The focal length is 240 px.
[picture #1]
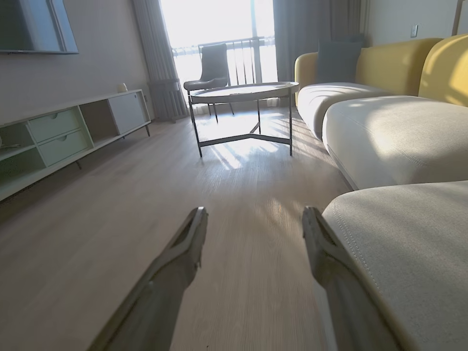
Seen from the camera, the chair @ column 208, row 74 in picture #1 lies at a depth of 3.67 m.
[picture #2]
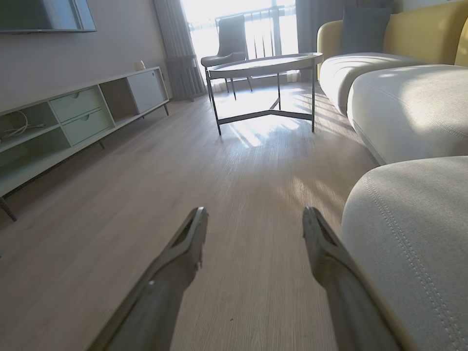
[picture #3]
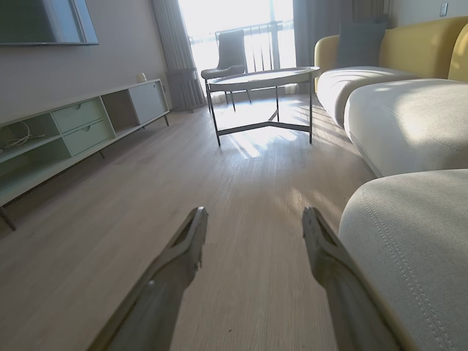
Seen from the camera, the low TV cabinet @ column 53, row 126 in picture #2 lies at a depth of 1.53 m.
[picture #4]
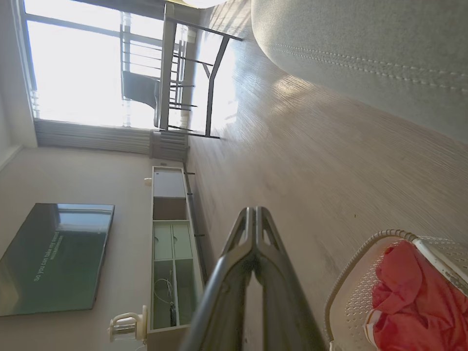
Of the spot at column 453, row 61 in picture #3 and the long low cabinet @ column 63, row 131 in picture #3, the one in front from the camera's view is the spot at column 453, row 61 in picture #3.
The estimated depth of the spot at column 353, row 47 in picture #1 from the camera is 2.66 m.
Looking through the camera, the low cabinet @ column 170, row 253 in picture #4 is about 1.99 m away.
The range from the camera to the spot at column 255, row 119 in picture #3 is 2.58 m.
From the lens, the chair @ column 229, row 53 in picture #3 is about 3.57 m away.
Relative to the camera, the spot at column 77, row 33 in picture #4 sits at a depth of 3.54 m.
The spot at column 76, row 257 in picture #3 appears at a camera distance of 1.01 m.
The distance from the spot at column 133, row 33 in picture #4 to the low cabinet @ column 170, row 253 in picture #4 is 3.36 m.
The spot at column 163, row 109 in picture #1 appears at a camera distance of 3.88 m.
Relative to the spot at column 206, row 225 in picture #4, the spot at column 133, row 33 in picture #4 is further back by 1.24 m.
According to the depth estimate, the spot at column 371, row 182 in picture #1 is 0.83 m from the camera.
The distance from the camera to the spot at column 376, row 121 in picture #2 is 0.99 m.
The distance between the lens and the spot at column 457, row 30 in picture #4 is 0.12 m.
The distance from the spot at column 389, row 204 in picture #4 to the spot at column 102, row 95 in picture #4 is 4.39 m.
